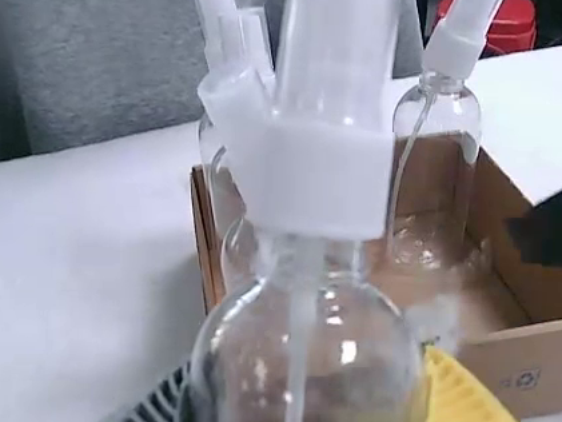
the surface at <23, 138> z-depth (meters) ... 0.487
dist the surface at <70, 345> to the surface at <23, 138> (meters) ... 0.252
depth at the surface at <70, 345> (meters) ... 0.293
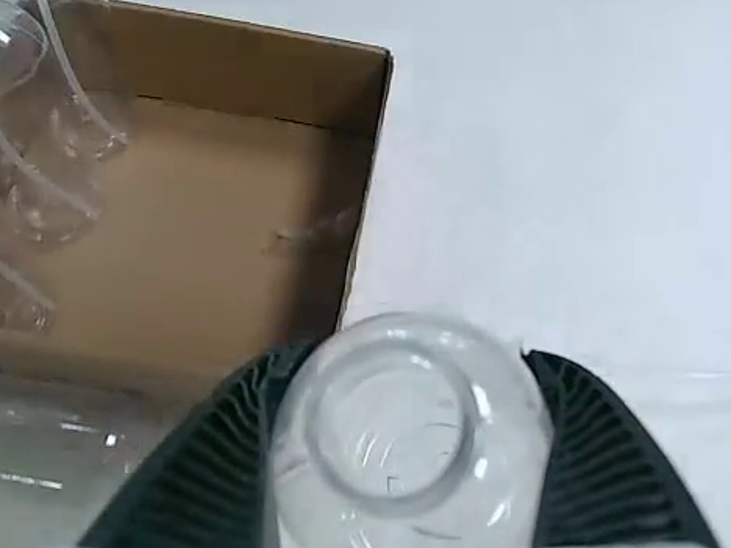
the surface at <172, 344> z-depth (meters) ... 0.271
dist the surface at <219, 195> to the surface at <311, 245> (meters) ... 0.046
depth at the surface at <206, 8> (meters) ... 0.367
